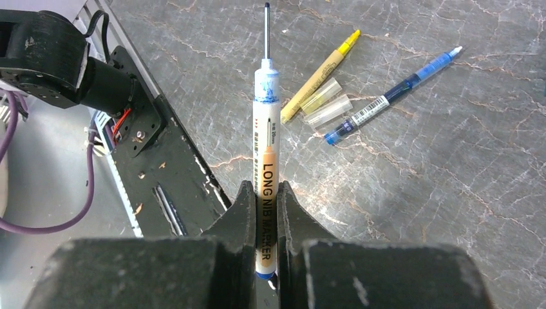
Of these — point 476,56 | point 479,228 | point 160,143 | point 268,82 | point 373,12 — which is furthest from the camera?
point 160,143

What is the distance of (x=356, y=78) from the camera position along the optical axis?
0.795 ft

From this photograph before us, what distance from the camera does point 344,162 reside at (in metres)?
0.23

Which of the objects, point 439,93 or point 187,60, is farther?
point 187,60

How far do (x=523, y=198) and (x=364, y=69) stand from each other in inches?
5.68

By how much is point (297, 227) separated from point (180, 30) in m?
0.38

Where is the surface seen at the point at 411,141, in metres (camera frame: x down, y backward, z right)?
(-0.010, -0.211, 0.106)

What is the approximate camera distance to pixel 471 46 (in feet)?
0.67

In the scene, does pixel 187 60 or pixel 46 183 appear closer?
pixel 187 60

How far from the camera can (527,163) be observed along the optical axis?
0.574ft

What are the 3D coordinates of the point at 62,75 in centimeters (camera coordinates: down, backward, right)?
(-8.4, -29.0, -22.0)

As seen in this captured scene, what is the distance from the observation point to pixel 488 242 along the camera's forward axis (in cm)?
17.6

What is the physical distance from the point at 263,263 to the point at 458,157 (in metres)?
0.18

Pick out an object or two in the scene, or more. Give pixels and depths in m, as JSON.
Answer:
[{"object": "blue pen", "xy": [393, 93], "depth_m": 0.217}, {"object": "table", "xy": [451, 193], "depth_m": 0.192}, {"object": "yellow pen", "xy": [320, 74], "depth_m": 0.250}, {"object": "white long-nib marker", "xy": [266, 129], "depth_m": 0.109}]

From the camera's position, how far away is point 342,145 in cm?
23.6

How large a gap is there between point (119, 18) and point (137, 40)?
0.09 metres

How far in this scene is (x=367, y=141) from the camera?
0.744ft

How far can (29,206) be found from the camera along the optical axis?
0.49 m
